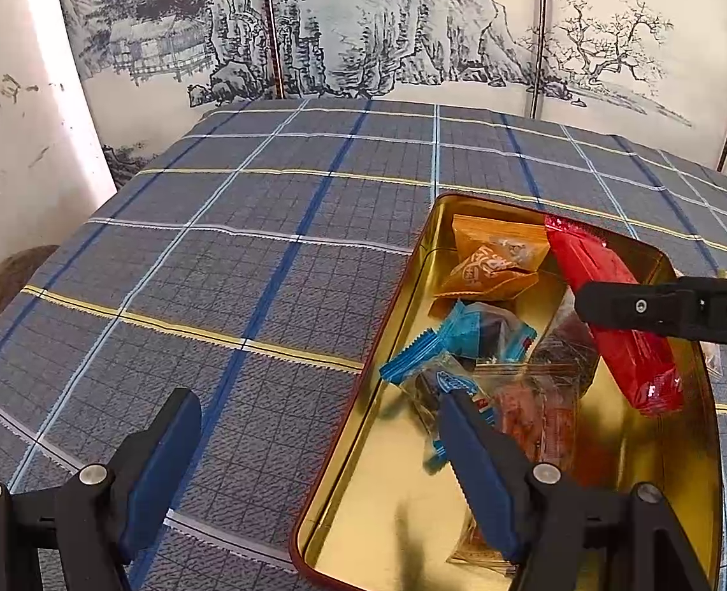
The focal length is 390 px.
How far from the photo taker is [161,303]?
24.8 centimetres

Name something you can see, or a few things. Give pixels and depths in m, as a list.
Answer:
- table [227, 273]: 0.271 m

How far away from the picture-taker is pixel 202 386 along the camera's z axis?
0.20 m

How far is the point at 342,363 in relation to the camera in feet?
0.71

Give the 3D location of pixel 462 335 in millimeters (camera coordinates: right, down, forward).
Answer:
(53, 21, 204)

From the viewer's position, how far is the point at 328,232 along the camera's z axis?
308 millimetres

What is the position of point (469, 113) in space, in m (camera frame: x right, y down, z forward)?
(0.167, -0.275, 0.538)

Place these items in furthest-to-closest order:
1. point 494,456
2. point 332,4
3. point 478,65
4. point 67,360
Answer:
point 478,65
point 332,4
point 67,360
point 494,456

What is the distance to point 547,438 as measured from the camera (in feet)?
0.51

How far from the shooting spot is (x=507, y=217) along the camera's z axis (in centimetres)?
24.7

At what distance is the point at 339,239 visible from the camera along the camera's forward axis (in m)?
0.30

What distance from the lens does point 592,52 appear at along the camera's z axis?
53.8cm

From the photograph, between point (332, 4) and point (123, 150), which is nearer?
point (332, 4)

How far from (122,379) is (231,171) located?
0.886 feet

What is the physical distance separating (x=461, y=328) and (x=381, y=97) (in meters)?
0.61

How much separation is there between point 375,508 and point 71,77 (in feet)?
3.38

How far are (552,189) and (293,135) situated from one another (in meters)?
0.32

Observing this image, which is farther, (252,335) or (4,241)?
(4,241)
